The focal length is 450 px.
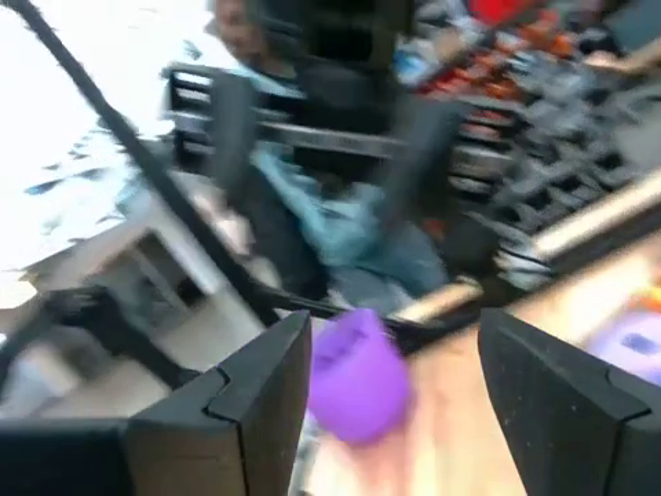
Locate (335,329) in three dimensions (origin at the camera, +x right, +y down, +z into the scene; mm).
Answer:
(9, 136, 739)

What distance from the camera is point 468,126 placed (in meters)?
0.23

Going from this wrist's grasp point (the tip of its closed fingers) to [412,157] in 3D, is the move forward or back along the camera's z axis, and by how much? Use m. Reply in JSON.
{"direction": "forward", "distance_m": 0.078}

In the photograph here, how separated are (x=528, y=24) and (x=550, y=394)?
249.2 centimetres

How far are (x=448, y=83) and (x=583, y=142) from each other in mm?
741

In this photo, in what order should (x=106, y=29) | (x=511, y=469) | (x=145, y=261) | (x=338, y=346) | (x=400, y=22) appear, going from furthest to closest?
(x=145, y=261)
(x=106, y=29)
(x=338, y=346)
(x=511, y=469)
(x=400, y=22)

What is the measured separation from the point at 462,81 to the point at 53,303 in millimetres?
2135

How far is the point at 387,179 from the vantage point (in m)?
0.18

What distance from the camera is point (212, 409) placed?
6.0 cm

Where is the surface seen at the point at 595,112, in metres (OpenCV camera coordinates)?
(1.320, -0.675, 2.149)

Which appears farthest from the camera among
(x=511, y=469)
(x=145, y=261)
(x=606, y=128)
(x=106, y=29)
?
(x=145, y=261)

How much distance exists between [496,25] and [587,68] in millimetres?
487

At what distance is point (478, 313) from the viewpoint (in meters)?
0.71

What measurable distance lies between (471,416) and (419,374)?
16.1cm

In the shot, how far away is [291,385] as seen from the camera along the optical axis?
8.3cm

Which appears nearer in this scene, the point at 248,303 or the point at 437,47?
the point at 248,303

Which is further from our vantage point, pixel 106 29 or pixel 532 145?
pixel 106 29

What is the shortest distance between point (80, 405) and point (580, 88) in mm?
5666

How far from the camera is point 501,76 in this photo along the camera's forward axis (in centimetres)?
219.5

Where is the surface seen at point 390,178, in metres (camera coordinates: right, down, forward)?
(0.024, -0.028, 0.177)

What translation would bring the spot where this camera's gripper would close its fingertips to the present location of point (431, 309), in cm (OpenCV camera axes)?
(17.7, 9.7, 72.8)

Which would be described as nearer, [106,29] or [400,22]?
[400,22]

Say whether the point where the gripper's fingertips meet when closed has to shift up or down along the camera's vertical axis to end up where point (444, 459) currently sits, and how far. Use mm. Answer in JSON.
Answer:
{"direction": "down", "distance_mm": 228}

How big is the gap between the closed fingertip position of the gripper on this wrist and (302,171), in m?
0.16

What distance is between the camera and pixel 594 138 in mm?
2147

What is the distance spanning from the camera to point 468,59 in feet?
7.32

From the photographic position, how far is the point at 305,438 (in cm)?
75.2
